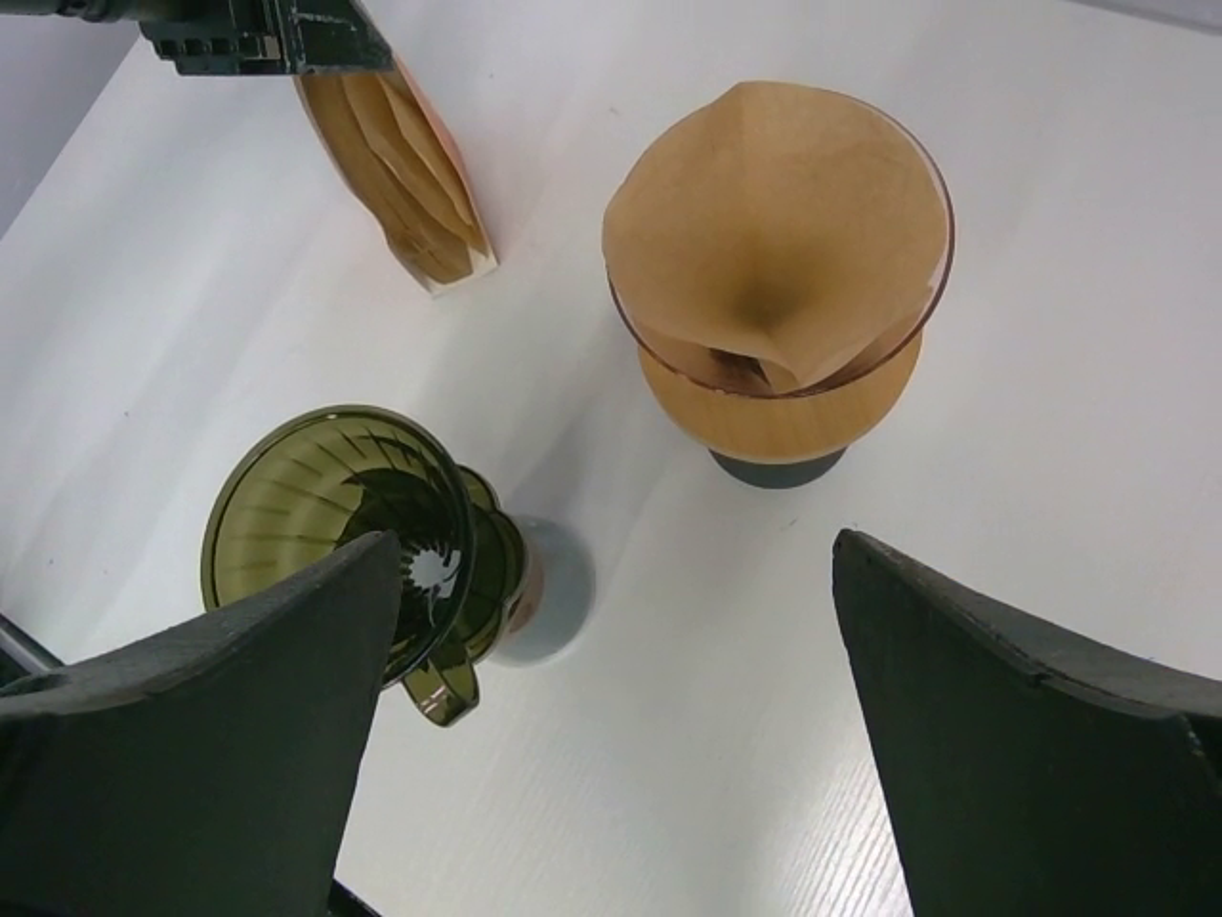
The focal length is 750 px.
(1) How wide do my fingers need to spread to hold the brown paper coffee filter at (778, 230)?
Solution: That'd be about 0.111 m.
